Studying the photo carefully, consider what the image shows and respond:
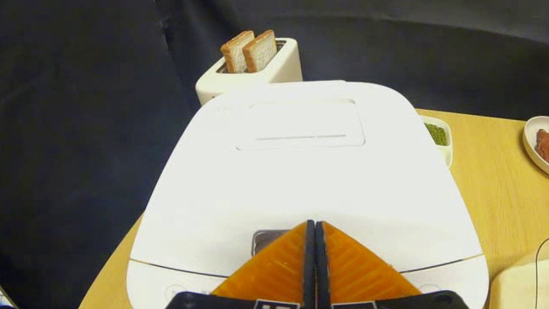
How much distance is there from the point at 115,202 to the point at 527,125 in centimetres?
99.7

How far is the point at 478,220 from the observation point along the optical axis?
11.17 inches

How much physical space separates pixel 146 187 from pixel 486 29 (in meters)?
0.956

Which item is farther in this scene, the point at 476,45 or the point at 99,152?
the point at 99,152

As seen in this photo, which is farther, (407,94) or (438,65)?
(407,94)

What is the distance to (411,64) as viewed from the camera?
504 mm

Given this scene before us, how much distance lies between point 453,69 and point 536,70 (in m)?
0.228

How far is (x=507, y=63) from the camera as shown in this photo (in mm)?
407

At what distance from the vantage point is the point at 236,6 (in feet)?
1.698

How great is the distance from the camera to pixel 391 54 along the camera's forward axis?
50.2 cm

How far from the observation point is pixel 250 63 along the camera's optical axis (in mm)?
372

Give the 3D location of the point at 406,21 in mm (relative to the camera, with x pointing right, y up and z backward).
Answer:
(257, 299, -438)

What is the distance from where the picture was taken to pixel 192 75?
0.680m

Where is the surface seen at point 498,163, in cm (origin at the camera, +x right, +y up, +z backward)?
(36.4, -3.3, -34.3)

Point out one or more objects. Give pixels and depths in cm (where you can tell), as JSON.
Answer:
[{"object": "table", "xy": [515, 188], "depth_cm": 29.8}, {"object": "closed rice cooker", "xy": [310, 178]}, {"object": "small dark panel", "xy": [264, 241]}]

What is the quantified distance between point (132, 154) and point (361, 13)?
0.666 metres

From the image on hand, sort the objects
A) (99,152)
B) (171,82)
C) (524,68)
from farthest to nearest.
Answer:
(171,82)
(99,152)
(524,68)

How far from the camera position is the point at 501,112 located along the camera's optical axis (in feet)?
1.628
